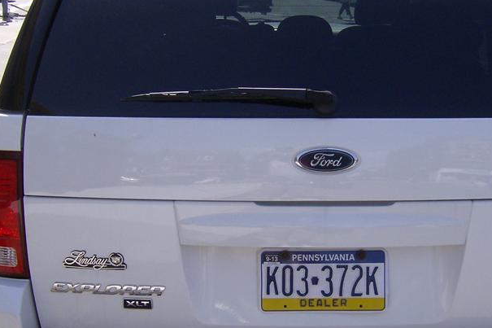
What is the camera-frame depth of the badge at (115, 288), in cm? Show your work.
Opposite edges: (51, 288), (164, 291)
Actual size across the line of sight ≈ 26.2 cm
Apparent size = √((164 − 51)² + (291 − 288)²) = 113 px
Focal length ≈ 870 px
Depth = focal length × actual size / apparent size = 870 × 26.2 / 113 = 201.7 cm
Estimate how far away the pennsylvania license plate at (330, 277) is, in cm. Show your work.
Opposite edges: (260, 281), (386, 280)
Actual size across the line of sight ≈ 29.4 cm
Apparent size = √((386 − 260)² + (281 − 280)²) = 126 px
Depth = focal length × actual size / apparent size = 870 × 29.4 / 126 = 203.0 cm
